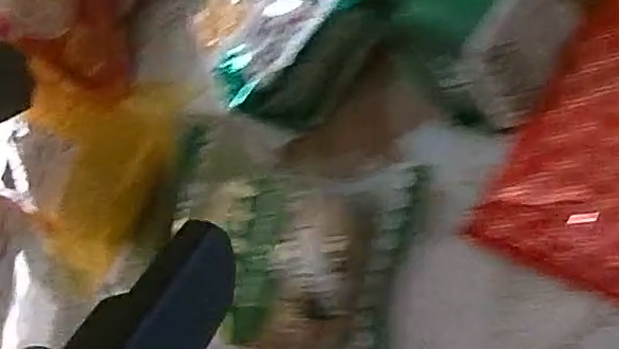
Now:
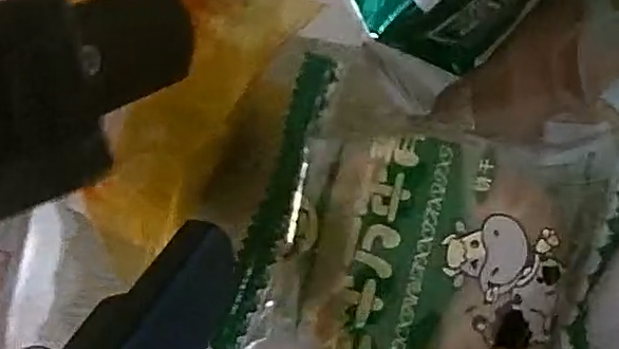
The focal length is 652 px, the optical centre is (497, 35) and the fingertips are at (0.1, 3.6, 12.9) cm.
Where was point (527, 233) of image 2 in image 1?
[323, 239]
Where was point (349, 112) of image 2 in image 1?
[222, 163]
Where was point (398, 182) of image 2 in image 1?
[247, 208]
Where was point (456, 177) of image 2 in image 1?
[281, 202]
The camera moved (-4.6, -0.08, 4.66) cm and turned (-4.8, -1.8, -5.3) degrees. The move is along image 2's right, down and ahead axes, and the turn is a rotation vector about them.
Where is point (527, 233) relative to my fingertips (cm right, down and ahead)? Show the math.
In image 1: (323, 239)
Lens distortion: too large to triangulate
Depth ≈ 10.6 cm
Right of the camera = (x − centre x) × depth / focal length = (527 − 497) × 10.6 / 652 = 0.5 cm
Down from the camera = (y − centre y) × depth / focal length = (233 − 35) × 10.6 / 652 = 3.2 cm
From the fingertips = (right, down, depth) − fingertips = (0.5, 3.2, 10.6) − (0.1, 3.6, 12.9) = (0.4, -0.4, -2.3) cm
Would the fingertips close on that exact spot? yes
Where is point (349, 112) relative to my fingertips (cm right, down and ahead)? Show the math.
In image 1: (222, 163)
Lens distortion: too large to triangulate
Depth ≈ 12.8 cm
Right of the camera = (x − centre x) × depth / focal length = (349 − 497) × 12.8 / 652 = -2.9 cm
Down from the camera = (y − centre y) × depth / focal length = (112 − 35) × 12.8 / 652 = 1.5 cm
From the fingertips = (right, down, depth) − fingertips = (-2.9, 1.5, 12.8) − (0.1, 3.6, 12.9) = (-3.0, -2.1, -0.1) cm
Would the fingertips close on that exact spot? no
